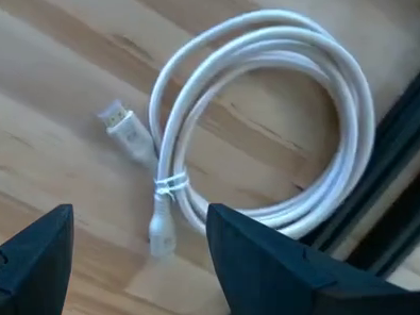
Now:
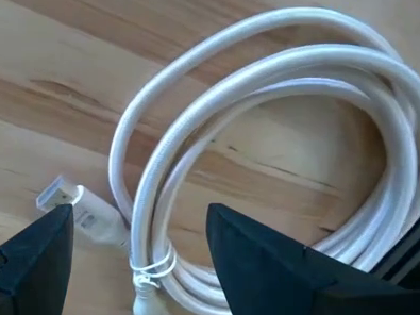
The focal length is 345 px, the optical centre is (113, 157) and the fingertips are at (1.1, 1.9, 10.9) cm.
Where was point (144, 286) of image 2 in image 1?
[162, 199]
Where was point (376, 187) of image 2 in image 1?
[332, 158]
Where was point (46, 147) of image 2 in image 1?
[110, 82]
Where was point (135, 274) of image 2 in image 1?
[158, 187]
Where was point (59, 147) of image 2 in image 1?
[118, 83]
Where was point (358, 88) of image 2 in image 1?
[319, 71]
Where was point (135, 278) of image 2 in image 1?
[157, 192]
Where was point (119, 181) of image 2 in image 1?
[155, 116]
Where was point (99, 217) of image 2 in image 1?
[139, 135]
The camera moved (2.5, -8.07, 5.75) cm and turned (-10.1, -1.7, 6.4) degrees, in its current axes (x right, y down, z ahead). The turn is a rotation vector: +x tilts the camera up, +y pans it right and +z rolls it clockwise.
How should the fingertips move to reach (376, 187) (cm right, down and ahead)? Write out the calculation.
In image 1: (332, 158)
Lens distortion: small
With the camera's turn undone = (332, 158) rotated by (10.1, 1.7, -6.4) degrees = (347, 70)
Disparity in y = 70 − 187 = -117 px
Pixels from centre = 70 − 157 = -87 px
Depth = (focal length × move down − pixels from centre × move ahead) / disparity = (345 × (-8.07) − (-87) × 5.75) / (-117) = (-2784.15 − (-500.25)) / (-117) = -2283.9 / (-117) = 19.5 cm
Right of the camera ≈ 15.1 cm
Down from the camera ≈ 1.7 cm
From the fingertips = (right, down, depth) − fingertips = (15.1, 1.7, 19.5) − (1.1, 1.9, 10.9) = (14.0, -0.2, 8.6) cm
Between the fingers? no
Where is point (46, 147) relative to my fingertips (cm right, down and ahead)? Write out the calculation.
In image 1: (110, 82)
Lens distortion: small
With the camera's turn undone = (110, 82) rotated by (10.1, 1.7, -6.4) degrees = (108, 15)
Disparity in y = 15 − 147 = -132 px
Pixels from centre = 15 − 157 = -142 px
Depth = (focal length × move down − pixels from centre × move ahead) / disparity = (345 × (-8.07) − (-142) × 5.75) / (-132) = (-2784.15 − (-816.5)) / (-132) = -1967.65 / (-132) = 14.9 cm
Right of the camera = (x − centre x) × depth / focal length = (46 − 113) × 14.9 / 345 = -2.9 cm
Down from the camera = (y − centre y) × depth / focal length = (147 − 157) × 14.9 / 345 = -0.4 cm
From the fingertips = (right, down, depth) − fingertips = (-2.9, -0.4, 14.9) − (1.1, 1.9, 10.9) = (-4.0, -2.3, 4.0) cm
Between the fingers? no
